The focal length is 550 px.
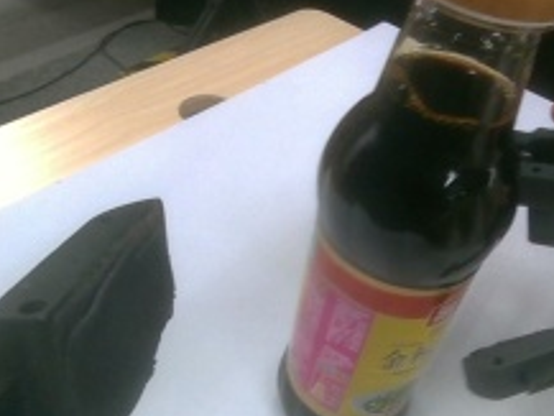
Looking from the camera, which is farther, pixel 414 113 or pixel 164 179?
pixel 164 179

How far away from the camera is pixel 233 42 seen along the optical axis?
0.584 meters

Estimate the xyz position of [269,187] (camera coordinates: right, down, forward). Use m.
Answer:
(-0.005, -0.015, 0.396)

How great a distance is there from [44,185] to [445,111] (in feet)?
1.100

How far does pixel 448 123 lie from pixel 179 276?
222 mm

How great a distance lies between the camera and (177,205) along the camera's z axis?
0.372 meters

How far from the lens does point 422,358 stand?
210 millimetres

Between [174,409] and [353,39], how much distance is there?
1.421 ft

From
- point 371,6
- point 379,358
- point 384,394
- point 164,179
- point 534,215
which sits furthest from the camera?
point 371,6

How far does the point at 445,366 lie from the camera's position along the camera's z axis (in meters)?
0.305

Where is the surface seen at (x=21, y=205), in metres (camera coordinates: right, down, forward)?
(-0.158, -0.002, 0.358)

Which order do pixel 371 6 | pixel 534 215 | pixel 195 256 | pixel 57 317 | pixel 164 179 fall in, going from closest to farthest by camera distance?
pixel 57 317 → pixel 534 215 → pixel 195 256 → pixel 164 179 → pixel 371 6

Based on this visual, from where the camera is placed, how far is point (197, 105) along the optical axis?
19.41 inches

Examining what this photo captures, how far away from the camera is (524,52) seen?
0.131 metres

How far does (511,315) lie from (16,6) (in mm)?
2022

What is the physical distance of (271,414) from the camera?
27.7cm

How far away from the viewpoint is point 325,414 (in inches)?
9.39

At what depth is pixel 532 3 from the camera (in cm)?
11.7

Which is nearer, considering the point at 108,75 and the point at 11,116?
the point at 11,116

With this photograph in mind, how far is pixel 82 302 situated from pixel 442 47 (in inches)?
4.10

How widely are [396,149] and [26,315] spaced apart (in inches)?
4.47

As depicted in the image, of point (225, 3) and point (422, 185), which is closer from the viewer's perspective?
point (422, 185)

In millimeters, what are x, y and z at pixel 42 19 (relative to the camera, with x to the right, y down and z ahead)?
(-774, -628, 1883)
